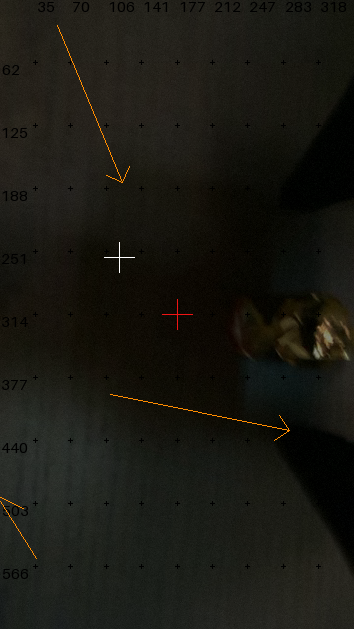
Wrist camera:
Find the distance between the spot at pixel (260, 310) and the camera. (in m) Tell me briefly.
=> Somewhere near 0.088 m.
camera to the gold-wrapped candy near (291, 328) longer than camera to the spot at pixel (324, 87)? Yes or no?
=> no
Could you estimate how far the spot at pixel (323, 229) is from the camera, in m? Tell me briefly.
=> The spot at pixel (323, 229) sits about 0.108 m away.
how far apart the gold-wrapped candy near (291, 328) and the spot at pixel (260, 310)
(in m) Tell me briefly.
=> Somewhere around 0.010 m.
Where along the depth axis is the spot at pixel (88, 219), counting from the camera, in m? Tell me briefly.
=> It's about 0.084 m away.
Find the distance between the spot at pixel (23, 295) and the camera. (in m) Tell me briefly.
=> Its depth is about 0.078 m.
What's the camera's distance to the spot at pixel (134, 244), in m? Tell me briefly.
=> It's about 0.087 m away.
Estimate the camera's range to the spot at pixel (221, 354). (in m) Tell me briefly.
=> That's 0.095 m.
